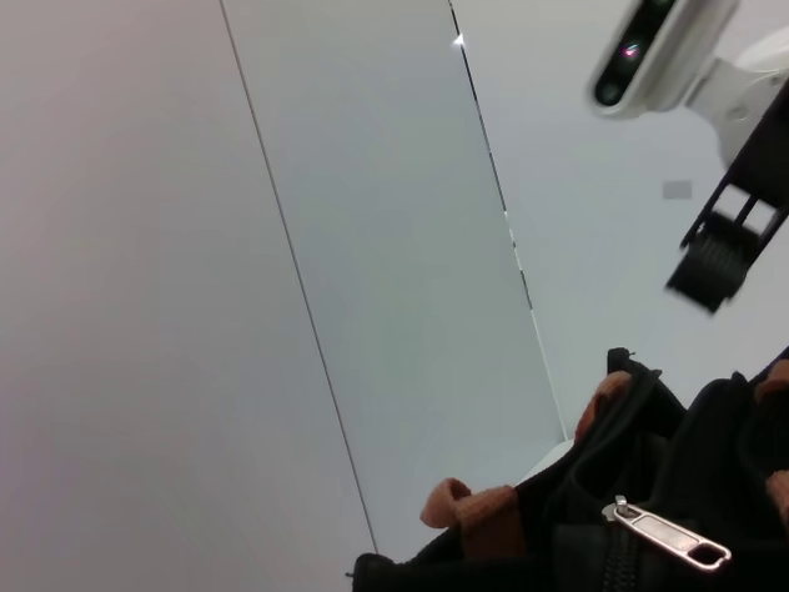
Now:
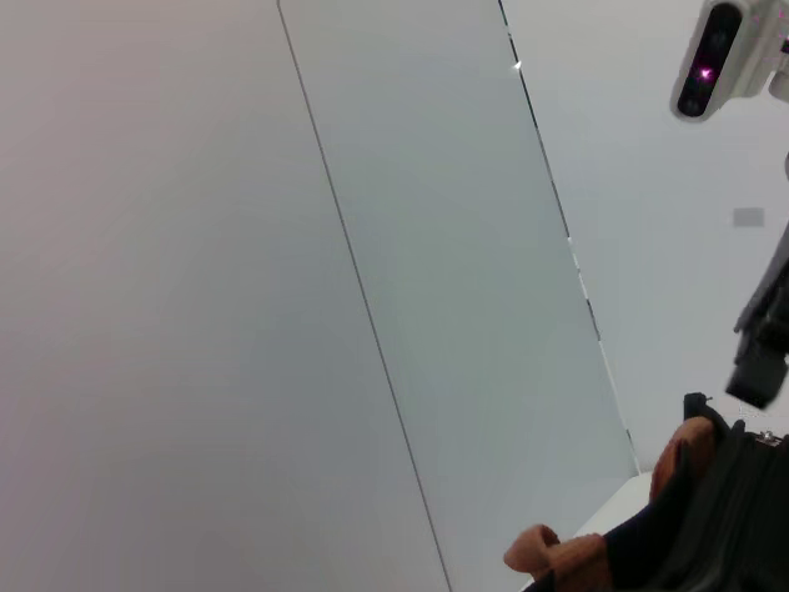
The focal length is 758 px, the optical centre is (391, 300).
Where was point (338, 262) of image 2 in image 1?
[270, 229]
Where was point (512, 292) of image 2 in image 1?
[447, 264]
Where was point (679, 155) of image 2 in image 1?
[613, 131]
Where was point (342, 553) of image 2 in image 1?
[269, 523]
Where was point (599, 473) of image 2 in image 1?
[529, 443]
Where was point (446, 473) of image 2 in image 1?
[377, 443]
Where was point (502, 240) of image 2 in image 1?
[438, 211]
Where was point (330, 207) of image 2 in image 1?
[261, 173]
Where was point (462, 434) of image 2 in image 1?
[394, 404]
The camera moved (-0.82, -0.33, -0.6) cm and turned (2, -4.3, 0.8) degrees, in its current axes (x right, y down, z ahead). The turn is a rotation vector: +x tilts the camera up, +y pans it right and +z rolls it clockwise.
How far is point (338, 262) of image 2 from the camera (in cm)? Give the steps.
In image 1: (270, 229)
Lens distortion: small
Without the rotation = (270, 229) rotated by (-2, 4.3, -0.8) degrees = (327, 257)
Parallax in x = 327 - 338 = -11 px
Pixels from centre = 327 - 391 = -64 px
Depth = (focal length * move right - pixels from centre * move ahead) / parallax = (758 * (-0.82) - (-64) * (-0.6)) / (-11) = (-621.56 - 38.4) / (-11) = -659.96 / (-11) = 60.0 cm
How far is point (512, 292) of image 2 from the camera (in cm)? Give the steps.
In image 1: (447, 264)
Lens distortion: small
Without the rotation = (447, 264) rotated by (-2, 4.3, -0.8) degrees = (504, 289)
Parallax in x = 504 - 512 = -8 px, too small to triangulate
Depth ≈ 80.5 cm
